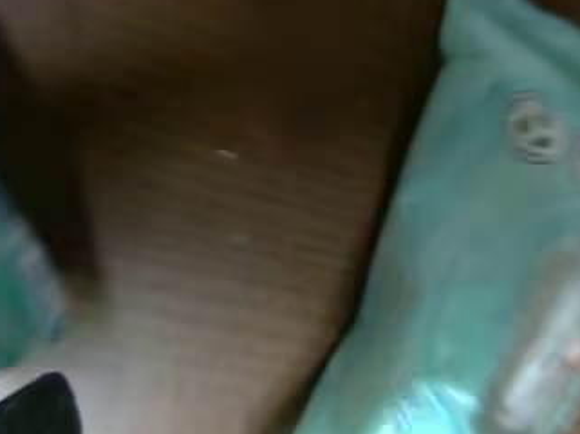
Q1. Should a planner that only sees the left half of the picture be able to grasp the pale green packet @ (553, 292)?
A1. no

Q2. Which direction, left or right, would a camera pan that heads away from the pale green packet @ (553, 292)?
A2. left

